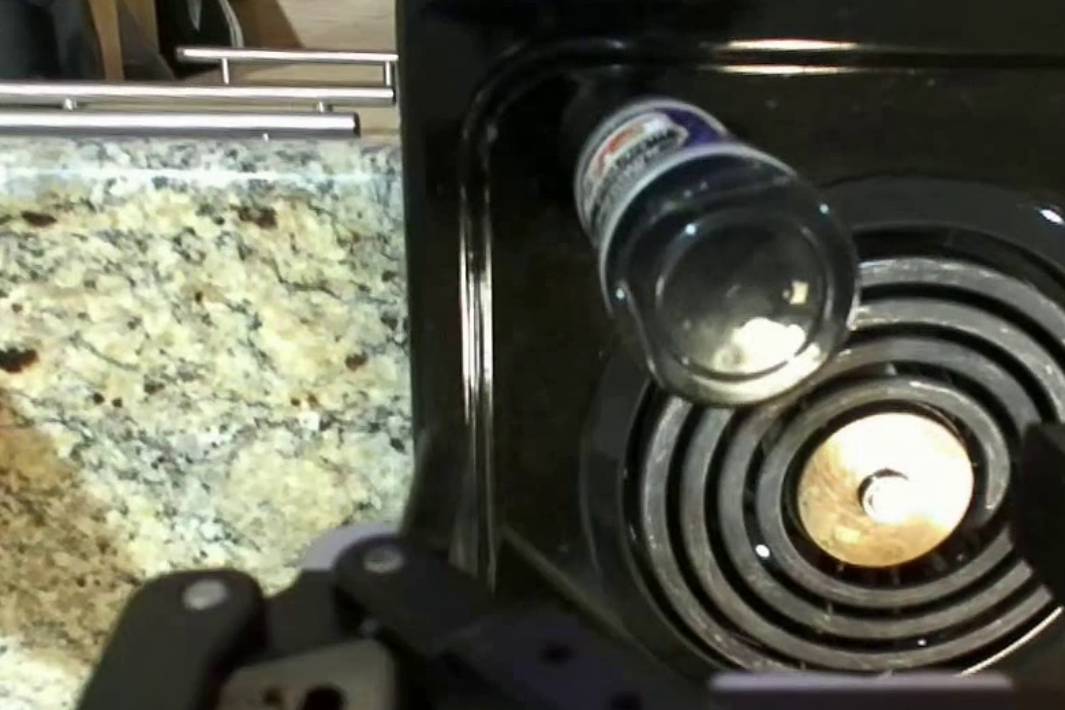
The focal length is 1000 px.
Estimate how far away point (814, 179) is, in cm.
28.2
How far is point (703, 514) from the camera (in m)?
0.305
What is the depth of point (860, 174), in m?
0.281
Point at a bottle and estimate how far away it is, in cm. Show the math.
Position in the image: (724, 242)
Endpoints: (608, 306), (808, 184)
Apparent span = √((808 - 608)² + (306 - 184)²) = 234 px
True span ≈ 4.1 cm
Distance from the camera = focal length · true span / apparent span = 1000 · 4.1 / 234 = 17.5 cm
